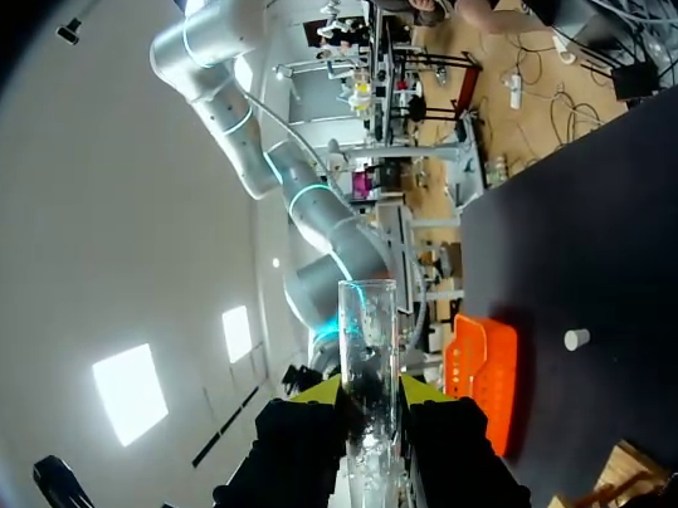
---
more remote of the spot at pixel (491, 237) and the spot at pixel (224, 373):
The spot at pixel (224, 373).
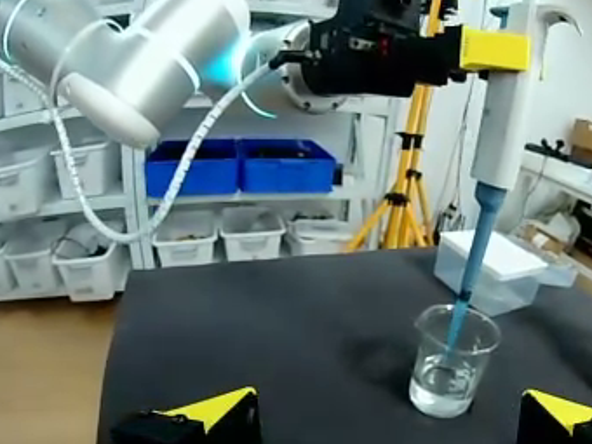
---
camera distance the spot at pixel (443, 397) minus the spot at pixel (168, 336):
-11 centimeters.
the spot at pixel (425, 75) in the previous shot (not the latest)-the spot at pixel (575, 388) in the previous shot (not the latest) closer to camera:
The spot at pixel (575, 388) in the previous shot (not the latest).
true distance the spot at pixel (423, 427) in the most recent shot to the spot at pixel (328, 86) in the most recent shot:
29 centimeters.
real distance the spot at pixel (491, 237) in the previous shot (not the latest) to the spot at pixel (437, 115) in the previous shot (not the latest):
297 centimeters.
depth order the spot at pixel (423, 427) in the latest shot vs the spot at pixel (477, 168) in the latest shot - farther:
The spot at pixel (423, 427) in the latest shot.
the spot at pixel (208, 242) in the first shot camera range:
273 centimeters.
